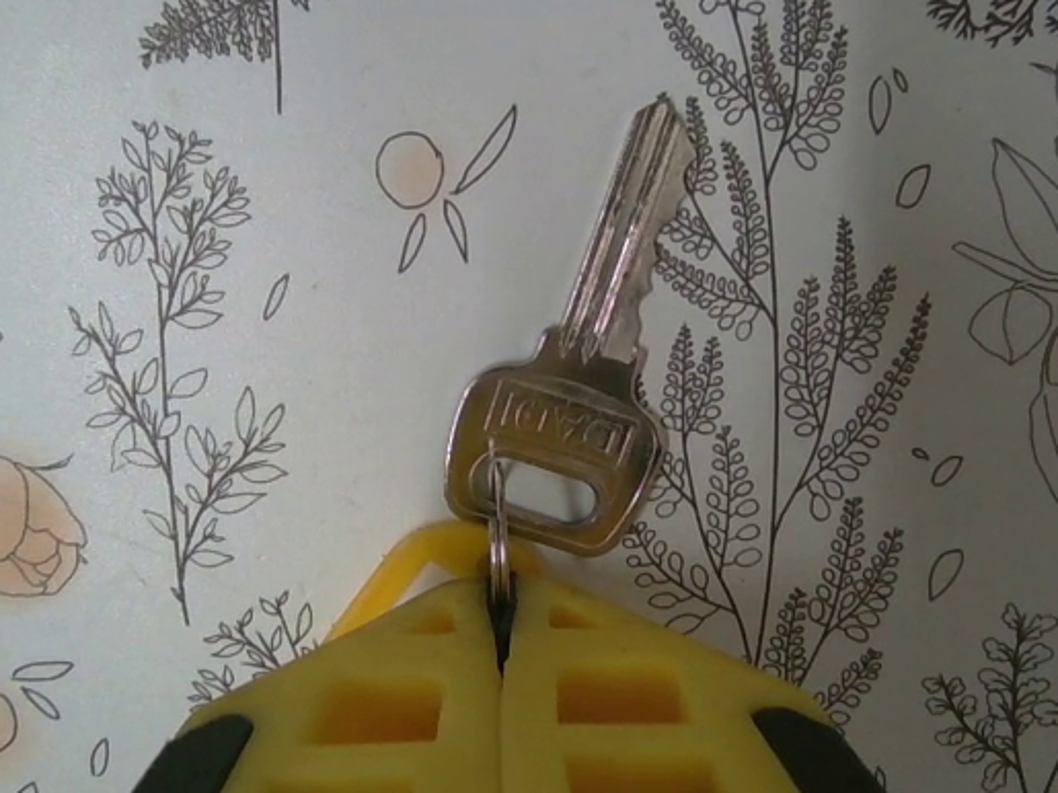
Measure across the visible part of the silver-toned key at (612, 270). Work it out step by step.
Actual size ~ 5.4 cm
Opposite edges: (524, 536), (669, 102)
Size in pixels = sqrt((669 - 524)**2 + (536 - 102)**2) = 458 px
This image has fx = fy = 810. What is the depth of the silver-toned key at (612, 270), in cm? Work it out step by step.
Depth = focal length * actual size / size in pixels = 810 * 5.4 / 458 = 9.6 cm
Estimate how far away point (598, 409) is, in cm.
9.5
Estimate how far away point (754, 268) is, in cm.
9.3
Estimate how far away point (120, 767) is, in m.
0.101
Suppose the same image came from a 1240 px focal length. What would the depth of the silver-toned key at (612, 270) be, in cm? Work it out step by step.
Depth = focal length * actual size / size in pixels = 1240 * 5.4 / 458 = 14.6 cm
